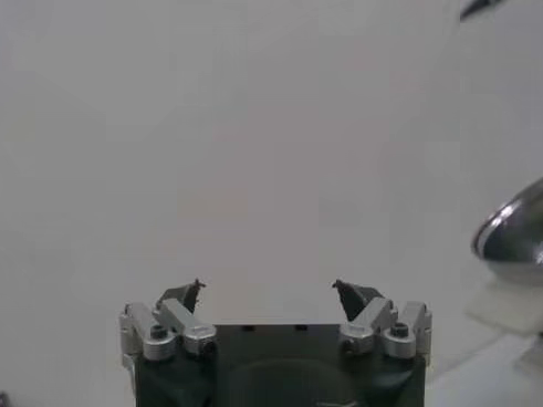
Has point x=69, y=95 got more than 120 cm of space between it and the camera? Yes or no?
No
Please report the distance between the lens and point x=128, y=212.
67.3 cm
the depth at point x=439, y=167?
62.5 cm
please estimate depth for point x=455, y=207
62.5 cm
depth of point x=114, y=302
67.7 cm
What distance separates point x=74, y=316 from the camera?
68.3 cm
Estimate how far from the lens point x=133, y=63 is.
66.5 cm
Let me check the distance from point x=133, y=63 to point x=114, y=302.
45.3 cm
